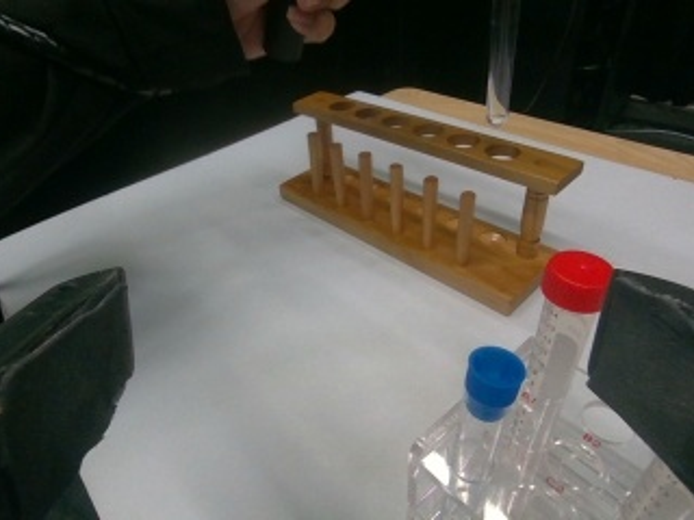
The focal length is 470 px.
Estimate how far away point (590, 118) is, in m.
1.548
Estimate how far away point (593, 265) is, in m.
0.154
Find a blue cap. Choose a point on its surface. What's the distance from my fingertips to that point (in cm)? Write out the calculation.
Where the fingertips would meet: at (348, 287), depth ≈ 11.2 cm
Blue cap: at (495, 373), depth ≈ 13.8 cm
Forward = object depth - fingertip depth = 13.8 - 11.2 = 2.6 cm
Right of the fingertips ≈ 4.5 cm
Down from the fingertips ≈ 2.7 cm
Total distance = √(forward² + right² + down²) = √(2.6² + 4.5² + 2.7²) = 5.9 cm
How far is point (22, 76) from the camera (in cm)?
24.9
